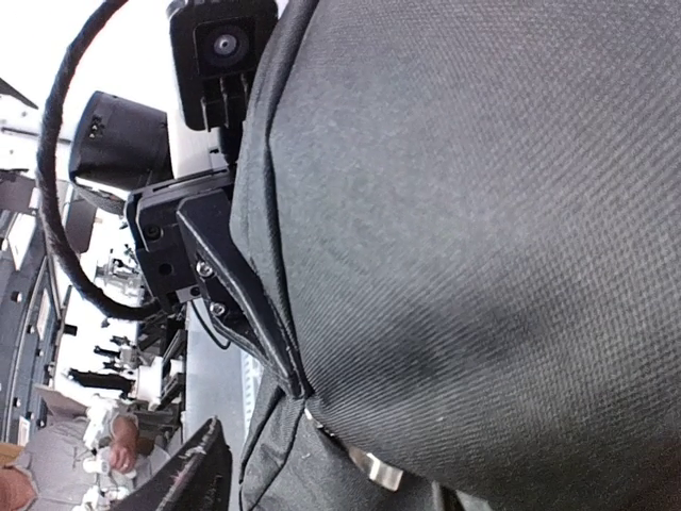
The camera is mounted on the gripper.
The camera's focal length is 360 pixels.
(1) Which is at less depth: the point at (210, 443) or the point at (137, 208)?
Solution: The point at (210, 443)
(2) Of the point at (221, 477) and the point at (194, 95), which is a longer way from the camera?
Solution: The point at (194, 95)
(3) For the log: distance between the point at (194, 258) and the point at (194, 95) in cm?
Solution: Around 6.5 centimeters
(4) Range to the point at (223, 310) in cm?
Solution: Around 15.6 centimeters
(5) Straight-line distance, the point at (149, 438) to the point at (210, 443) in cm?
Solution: Around 120.0 centimeters
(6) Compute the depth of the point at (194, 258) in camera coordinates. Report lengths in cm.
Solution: Around 14.3 centimeters
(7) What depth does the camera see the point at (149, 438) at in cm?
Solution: Around 98.9 centimeters
